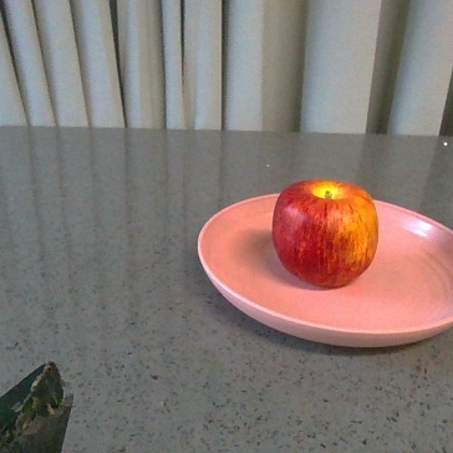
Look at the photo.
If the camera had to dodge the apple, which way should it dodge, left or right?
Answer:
Left
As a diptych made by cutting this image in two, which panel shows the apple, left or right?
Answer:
Right
